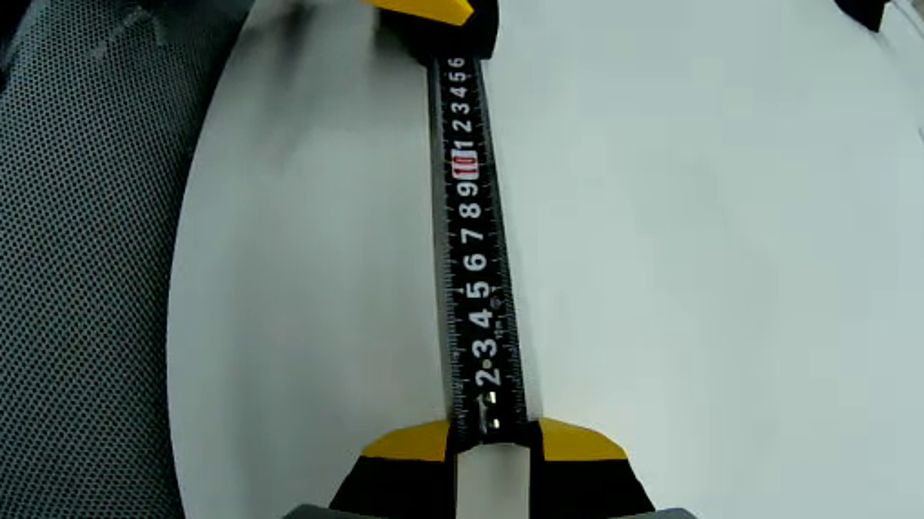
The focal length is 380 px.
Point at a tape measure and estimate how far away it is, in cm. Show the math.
Position in the image: (480, 325)
Opposite edges: (438, 255), (505, 247)
Size in pixels = sqrt((505 - 438)^2 + (255 - 247)^2) = 67 px
Real size: about 2.2 cm
Depth = focal length * real size / size in pixels = 380 * 2.2 / 67 = 12.5 cm
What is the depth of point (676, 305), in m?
0.139
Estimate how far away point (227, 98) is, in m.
0.187
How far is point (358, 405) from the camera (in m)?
0.129
